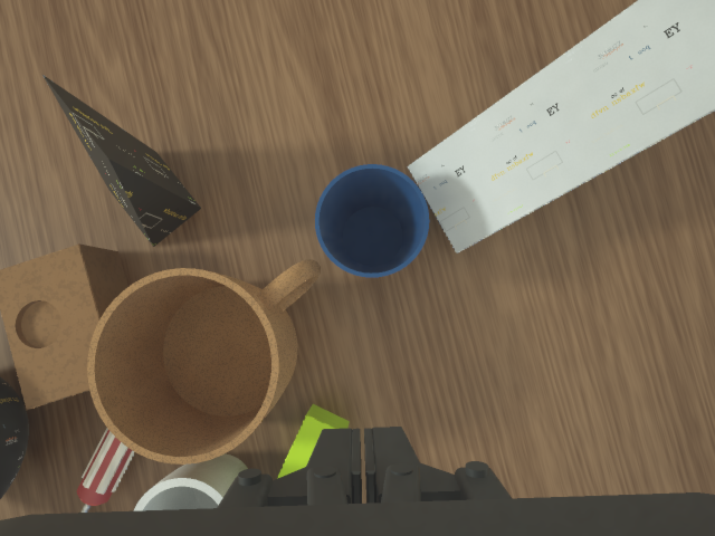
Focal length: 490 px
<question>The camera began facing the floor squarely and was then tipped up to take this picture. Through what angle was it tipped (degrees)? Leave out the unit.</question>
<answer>4</answer>
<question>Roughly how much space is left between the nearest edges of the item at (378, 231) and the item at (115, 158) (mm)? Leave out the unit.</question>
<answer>80</answer>
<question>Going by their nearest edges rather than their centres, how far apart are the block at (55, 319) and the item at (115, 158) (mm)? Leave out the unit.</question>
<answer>19</answer>
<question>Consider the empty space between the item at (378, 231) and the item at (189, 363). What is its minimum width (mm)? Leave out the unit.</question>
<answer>8</answer>
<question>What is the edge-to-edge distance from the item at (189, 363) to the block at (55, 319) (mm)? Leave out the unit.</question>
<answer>7</answer>
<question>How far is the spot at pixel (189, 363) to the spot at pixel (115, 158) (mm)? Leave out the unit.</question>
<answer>131</answer>
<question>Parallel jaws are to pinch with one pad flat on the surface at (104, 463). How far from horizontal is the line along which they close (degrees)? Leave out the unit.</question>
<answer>83</answer>
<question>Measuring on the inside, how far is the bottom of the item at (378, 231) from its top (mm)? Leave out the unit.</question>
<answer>59</answer>
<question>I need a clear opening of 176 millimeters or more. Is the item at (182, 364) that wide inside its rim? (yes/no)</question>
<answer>no</answer>
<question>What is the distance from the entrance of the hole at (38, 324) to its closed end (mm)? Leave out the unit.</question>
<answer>4</answer>
